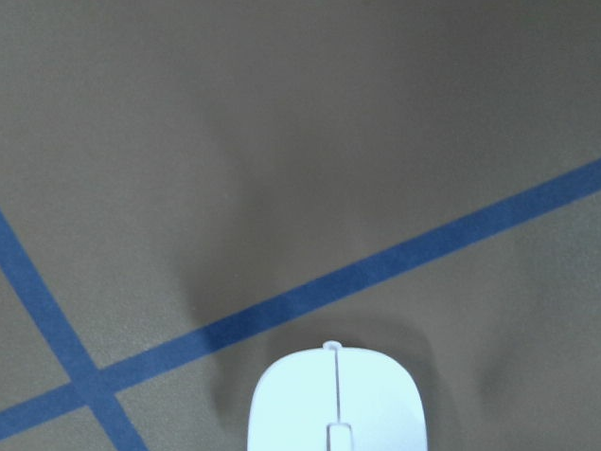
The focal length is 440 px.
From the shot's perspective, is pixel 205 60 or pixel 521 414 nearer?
pixel 205 60

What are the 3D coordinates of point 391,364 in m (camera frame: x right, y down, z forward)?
(0.027, 0.042, 0.132)

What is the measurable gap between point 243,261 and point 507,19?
0.11 meters

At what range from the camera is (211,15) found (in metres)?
0.13

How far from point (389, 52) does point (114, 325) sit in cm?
12.5

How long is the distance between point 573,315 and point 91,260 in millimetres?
165

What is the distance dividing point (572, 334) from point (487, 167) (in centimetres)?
6.9

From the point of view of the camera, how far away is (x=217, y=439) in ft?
0.52

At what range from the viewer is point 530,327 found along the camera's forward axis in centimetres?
15.3

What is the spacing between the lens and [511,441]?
0.534ft

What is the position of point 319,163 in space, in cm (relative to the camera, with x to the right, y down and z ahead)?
(0.6, -2.0, 14.0)

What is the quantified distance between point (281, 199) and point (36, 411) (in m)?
0.12

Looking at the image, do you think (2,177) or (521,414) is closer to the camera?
(2,177)

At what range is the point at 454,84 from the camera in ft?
0.44

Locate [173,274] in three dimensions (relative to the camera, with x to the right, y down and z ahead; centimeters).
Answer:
(-4.2, 1.6, 14.6)

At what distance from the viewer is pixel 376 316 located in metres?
0.15

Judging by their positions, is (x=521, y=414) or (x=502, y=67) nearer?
(x=502, y=67)

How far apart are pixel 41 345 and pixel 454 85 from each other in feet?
0.53

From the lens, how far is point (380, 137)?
0.14 m

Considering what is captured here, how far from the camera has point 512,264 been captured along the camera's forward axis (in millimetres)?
147

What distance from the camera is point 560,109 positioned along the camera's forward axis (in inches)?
5.45
